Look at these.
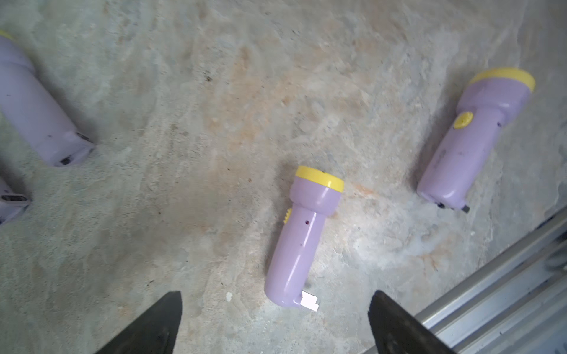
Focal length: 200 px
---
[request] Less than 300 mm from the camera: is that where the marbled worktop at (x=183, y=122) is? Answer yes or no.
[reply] Yes.
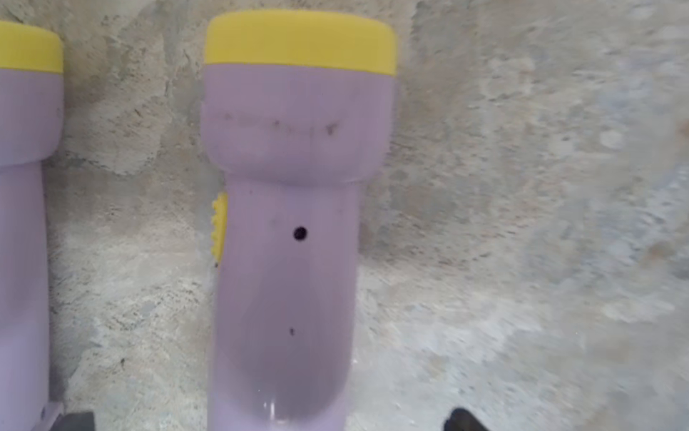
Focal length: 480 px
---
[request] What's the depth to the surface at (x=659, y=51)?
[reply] Roughly 133 mm.
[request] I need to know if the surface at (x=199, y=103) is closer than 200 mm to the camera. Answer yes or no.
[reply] Yes.
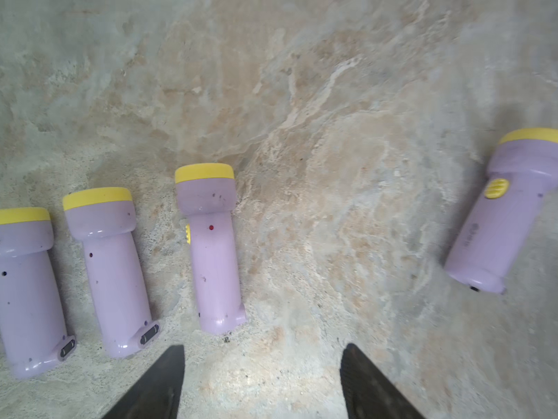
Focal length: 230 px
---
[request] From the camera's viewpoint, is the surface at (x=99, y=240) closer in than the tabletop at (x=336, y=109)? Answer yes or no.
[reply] Yes.
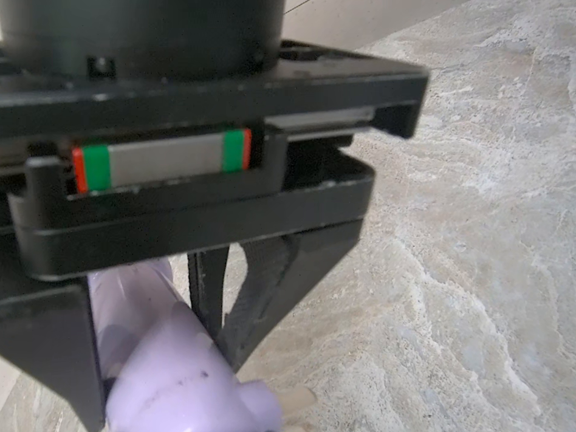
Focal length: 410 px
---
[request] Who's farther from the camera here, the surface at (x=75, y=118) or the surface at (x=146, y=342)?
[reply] The surface at (x=146, y=342).
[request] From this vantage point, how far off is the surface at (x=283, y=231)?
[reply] Roughly 87 mm.
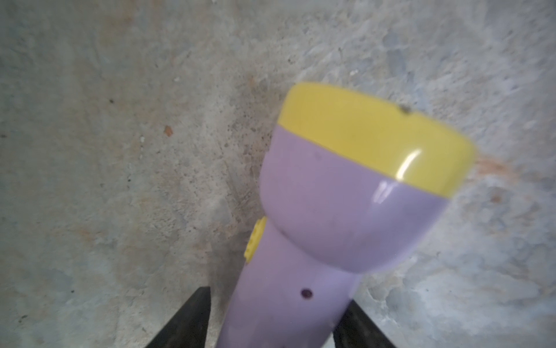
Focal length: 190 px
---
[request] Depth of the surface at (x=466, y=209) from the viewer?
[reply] Roughly 82 mm.
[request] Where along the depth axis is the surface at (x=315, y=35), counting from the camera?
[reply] Roughly 69 mm.
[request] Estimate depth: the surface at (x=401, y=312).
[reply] Roughly 97 mm.
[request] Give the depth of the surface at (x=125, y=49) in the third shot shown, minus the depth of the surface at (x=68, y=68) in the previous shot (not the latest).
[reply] 141 mm.
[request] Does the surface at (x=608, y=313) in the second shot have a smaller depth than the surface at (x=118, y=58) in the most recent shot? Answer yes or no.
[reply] No.
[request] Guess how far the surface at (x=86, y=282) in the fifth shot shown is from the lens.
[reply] Roughly 103 mm.
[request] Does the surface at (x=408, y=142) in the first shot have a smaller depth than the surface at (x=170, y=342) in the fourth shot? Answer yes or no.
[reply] No.
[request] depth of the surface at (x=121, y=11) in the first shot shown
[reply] Roughly 201 mm.
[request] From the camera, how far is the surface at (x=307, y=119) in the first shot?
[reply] Roughly 209 mm.
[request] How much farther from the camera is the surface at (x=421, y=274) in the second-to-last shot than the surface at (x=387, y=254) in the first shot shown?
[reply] 89 mm.
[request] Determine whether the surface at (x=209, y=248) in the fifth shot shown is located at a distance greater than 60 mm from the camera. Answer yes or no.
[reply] Yes.
